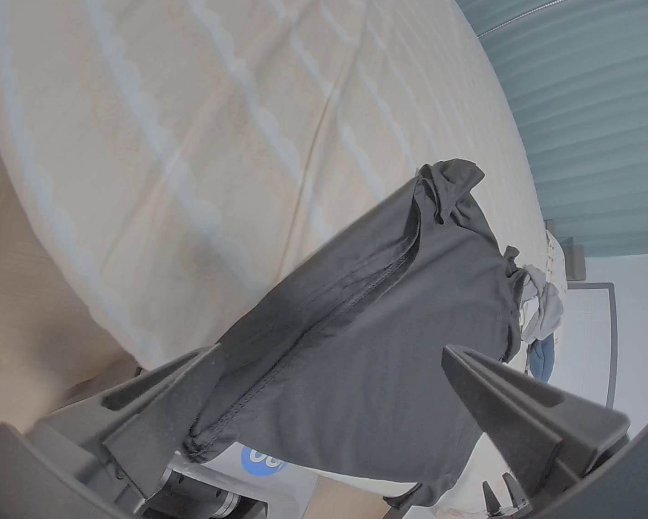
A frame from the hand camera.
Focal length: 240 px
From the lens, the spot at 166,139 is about eleven centimetres away.
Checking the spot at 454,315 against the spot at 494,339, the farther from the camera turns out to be the spot at 494,339.
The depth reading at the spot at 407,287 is twenty-three centimetres.
